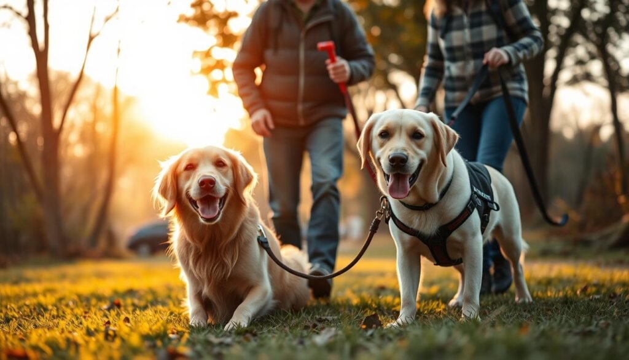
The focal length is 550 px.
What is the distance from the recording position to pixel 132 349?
7.95 ft

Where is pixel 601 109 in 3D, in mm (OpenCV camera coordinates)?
(16510, -4061, 31906)

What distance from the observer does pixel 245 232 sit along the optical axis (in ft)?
12.6

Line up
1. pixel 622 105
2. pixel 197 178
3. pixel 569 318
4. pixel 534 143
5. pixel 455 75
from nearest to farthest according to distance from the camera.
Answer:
pixel 569 318 → pixel 197 178 → pixel 455 75 → pixel 534 143 → pixel 622 105

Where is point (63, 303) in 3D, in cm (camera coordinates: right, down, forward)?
(-229, 112, 507)

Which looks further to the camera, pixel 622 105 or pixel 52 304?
pixel 622 105

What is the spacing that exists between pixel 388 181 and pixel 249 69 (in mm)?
2354

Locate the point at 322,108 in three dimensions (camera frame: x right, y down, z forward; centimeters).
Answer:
(7, -64, 500)

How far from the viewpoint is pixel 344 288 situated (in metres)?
6.16

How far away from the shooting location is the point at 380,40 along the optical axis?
62.4 ft

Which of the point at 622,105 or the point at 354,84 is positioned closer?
the point at 354,84

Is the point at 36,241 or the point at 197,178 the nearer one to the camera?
the point at 197,178

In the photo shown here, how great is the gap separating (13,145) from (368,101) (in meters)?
15.6

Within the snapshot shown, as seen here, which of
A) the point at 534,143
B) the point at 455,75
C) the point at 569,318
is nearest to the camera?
the point at 569,318

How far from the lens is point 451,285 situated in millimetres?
5961

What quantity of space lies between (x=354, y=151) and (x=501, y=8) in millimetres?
24022

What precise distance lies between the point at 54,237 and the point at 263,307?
525 inches

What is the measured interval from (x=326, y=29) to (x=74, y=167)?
24.7m

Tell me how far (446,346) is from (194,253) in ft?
7.02

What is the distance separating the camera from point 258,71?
585 centimetres

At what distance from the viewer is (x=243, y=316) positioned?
3537 millimetres

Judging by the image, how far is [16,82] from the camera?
1825 centimetres

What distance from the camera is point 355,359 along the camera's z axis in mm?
2156
